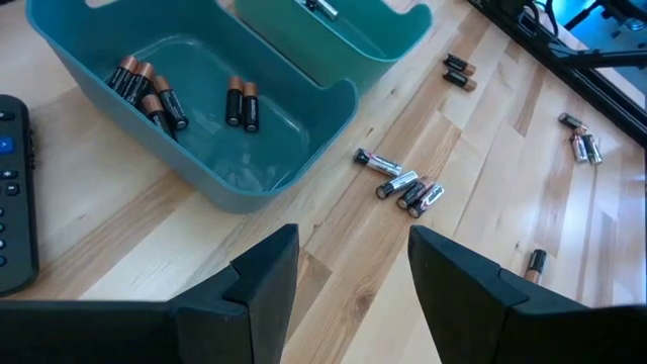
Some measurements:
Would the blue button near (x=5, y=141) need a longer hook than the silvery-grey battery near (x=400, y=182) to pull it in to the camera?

no

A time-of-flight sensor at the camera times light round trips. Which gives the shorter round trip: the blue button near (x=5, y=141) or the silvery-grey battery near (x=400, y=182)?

the blue button

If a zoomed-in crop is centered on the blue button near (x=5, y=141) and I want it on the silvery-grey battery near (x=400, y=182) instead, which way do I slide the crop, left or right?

right

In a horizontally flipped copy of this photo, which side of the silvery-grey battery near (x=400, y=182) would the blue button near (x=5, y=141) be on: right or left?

right

